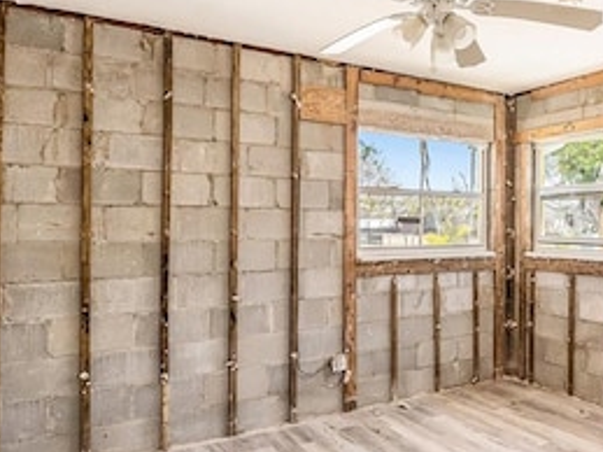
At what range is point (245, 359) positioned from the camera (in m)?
4.14

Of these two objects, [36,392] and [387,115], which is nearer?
[36,392]

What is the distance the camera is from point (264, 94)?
13.7 feet

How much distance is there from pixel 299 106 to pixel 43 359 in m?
2.19

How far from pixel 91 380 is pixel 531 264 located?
3.39 metres

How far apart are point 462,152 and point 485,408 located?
211 cm

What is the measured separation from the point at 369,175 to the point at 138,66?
1781mm

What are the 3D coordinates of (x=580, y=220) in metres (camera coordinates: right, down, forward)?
(2.28, -0.05, 4.55)

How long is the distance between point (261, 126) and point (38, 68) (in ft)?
4.29

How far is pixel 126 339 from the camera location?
3.86 meters

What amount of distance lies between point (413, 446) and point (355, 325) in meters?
1.03

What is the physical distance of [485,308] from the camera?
5.02m

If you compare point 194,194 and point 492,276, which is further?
point 492,276

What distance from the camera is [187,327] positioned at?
399 centimetres

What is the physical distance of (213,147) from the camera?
159 inches

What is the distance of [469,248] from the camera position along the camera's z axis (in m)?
4.99

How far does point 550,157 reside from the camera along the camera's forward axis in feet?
15.9

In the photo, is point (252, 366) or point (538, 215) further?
point (538, 215)

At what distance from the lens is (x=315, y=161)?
433 centimetres

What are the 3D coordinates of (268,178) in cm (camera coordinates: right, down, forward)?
(-18, -33, 420)

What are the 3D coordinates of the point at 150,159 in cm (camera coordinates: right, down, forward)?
(-87, -41, 389)
